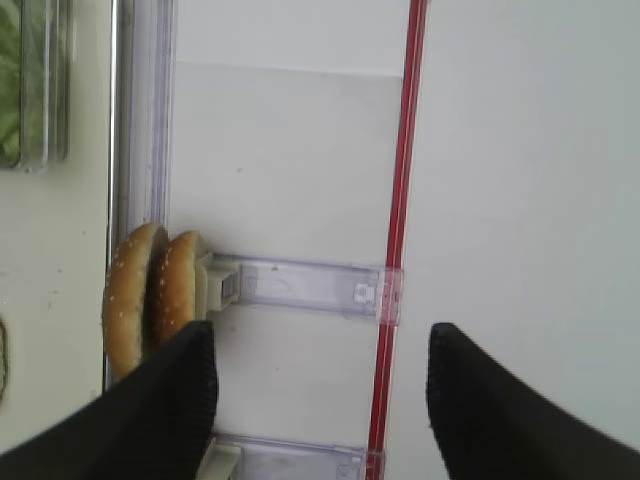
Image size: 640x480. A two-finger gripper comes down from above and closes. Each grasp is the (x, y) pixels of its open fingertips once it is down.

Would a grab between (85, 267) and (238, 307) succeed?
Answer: Yes

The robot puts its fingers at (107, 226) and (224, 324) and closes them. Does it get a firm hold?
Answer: Yes

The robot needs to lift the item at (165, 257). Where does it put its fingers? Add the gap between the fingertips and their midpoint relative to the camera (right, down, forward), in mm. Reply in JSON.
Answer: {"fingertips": [[145, 220], [155, 365]], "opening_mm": 83, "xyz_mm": [-97, 39, 277]}

